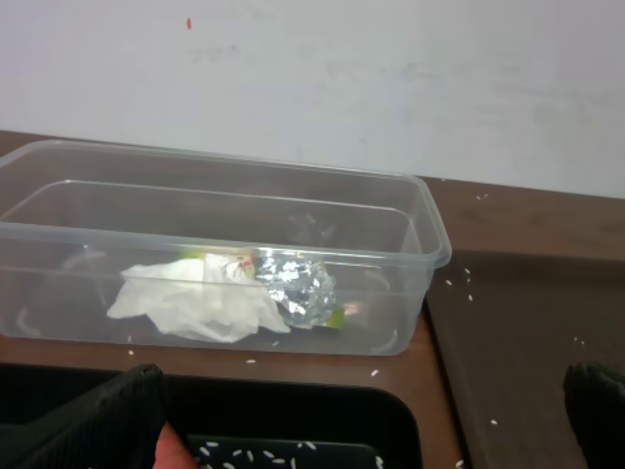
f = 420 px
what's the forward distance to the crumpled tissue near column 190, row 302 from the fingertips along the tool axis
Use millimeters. 159 millimeters ahead.
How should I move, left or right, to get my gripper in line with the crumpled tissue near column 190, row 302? Confirmed: left.
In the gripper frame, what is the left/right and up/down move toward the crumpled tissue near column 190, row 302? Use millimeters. You'd move 117 millimeters to the left and 90 millimeters down.
